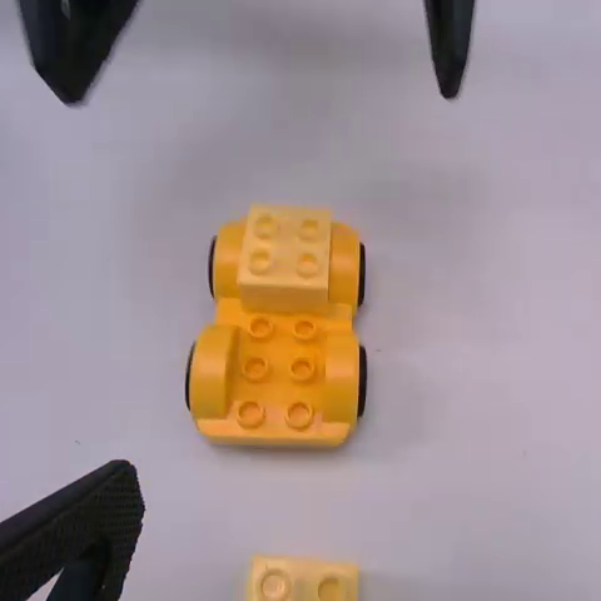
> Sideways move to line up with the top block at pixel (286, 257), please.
It comes to 0.031 meters to the left.
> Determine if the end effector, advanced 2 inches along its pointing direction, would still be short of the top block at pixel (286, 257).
Yep.
